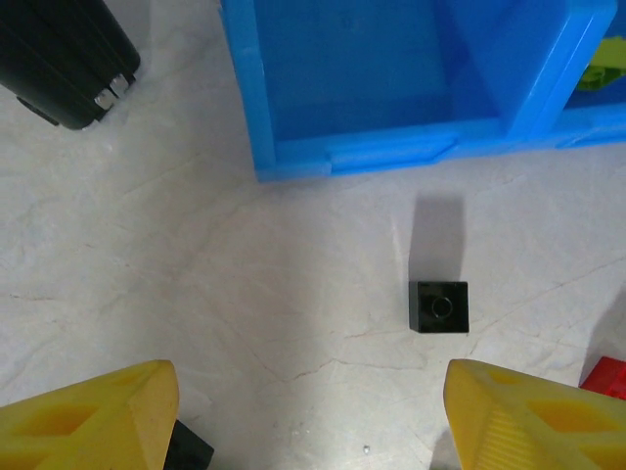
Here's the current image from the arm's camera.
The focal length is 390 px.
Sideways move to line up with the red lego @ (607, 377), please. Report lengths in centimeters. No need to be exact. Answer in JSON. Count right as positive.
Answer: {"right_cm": 20}
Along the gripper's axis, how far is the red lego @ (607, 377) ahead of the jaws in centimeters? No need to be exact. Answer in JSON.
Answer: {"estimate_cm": 11}
